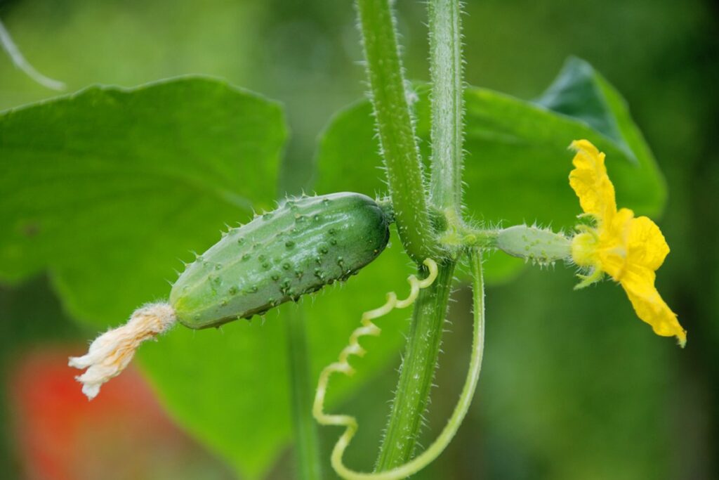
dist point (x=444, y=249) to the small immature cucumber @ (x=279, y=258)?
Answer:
Around 1.2 inches, point to point.
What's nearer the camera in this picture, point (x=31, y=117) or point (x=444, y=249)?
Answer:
point (x=444, y=249)
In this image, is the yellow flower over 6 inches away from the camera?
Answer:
Yes
